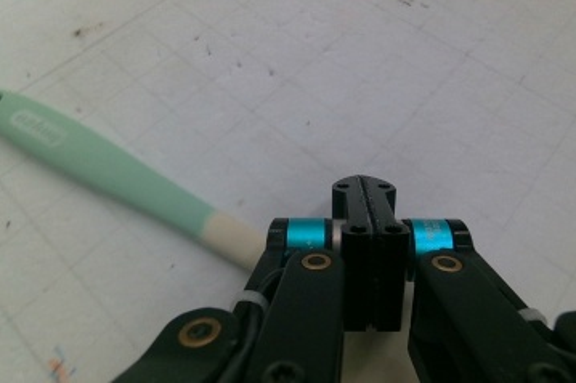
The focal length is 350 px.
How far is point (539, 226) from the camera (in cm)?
11.4
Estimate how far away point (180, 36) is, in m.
0.15
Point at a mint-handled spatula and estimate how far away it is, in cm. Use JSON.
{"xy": [42, 130], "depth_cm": 13.0}
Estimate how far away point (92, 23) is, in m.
0.15
